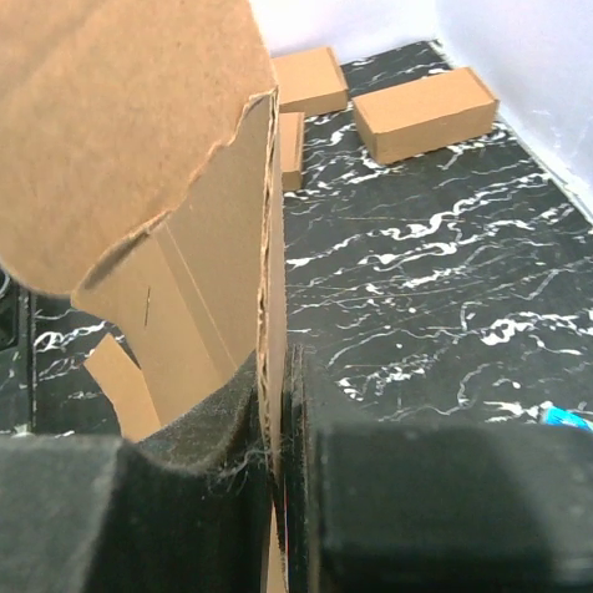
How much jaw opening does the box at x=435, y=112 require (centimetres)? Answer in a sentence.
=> The box at x=435, y=112 has a width of 11 centimetres.
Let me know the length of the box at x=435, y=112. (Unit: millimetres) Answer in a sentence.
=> Measured end to end, the box at x=435, y=112 is approximately 190 millimetres.
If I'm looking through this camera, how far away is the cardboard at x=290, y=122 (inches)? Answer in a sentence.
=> Relative to the camera, the cardboard at x=290, y=122 sits at a depth of 29 inches.
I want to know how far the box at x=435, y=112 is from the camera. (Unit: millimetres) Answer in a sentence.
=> The distance from the camera to the box at x=435, y=112 is 673 millimetres.
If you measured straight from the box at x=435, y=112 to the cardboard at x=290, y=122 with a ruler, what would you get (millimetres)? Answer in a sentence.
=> The box at x=435, y=112 and the cardboard at x=290, y=122 are 209 millimetres apart.
